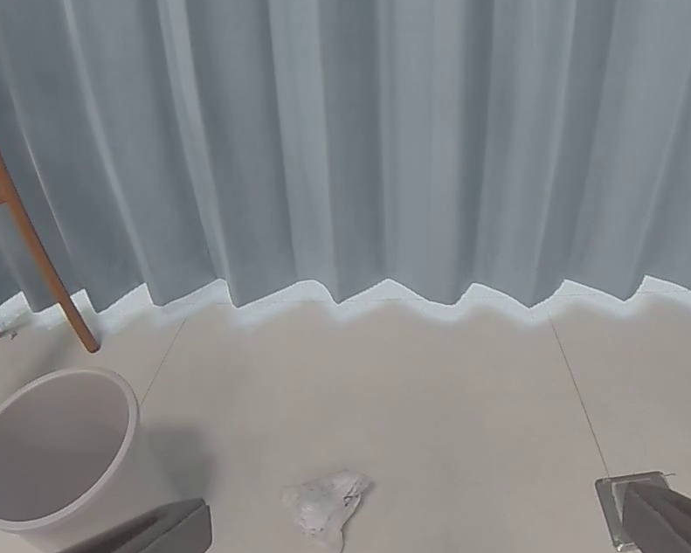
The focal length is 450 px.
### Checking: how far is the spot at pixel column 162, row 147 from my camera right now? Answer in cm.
About 83.3 centimeters from the camera.

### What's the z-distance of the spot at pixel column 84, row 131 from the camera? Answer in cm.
The camera is 82.9 centimeters from the spot at pixel column 84, row 131.

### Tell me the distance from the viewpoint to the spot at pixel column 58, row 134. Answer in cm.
Estimated at 80.8 centimeters.

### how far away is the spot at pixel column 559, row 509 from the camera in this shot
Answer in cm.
52.4 centimeters from the camera.

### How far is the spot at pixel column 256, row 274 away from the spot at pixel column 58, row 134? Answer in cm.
Best guess: 48.7 centimeters.

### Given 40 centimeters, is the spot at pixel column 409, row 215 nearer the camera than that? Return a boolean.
False

